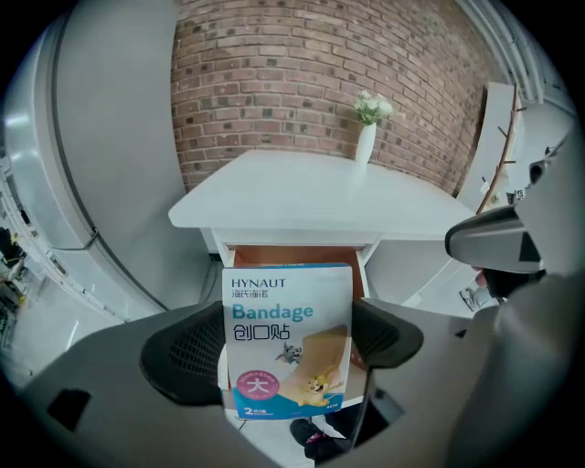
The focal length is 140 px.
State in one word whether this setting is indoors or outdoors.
indoors
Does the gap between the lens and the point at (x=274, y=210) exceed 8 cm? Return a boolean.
true
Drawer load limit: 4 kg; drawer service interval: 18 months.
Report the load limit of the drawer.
The drawer's load limit is 4 kg.
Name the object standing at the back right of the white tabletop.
white vase with flowers
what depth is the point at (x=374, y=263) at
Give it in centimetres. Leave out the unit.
93.1
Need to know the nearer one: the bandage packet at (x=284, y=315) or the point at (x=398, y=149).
bandage packet at (x=284, y=315)
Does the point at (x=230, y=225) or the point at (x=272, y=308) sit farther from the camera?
point at (x=230, y=225)
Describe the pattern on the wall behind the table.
reddish-brown brickwork
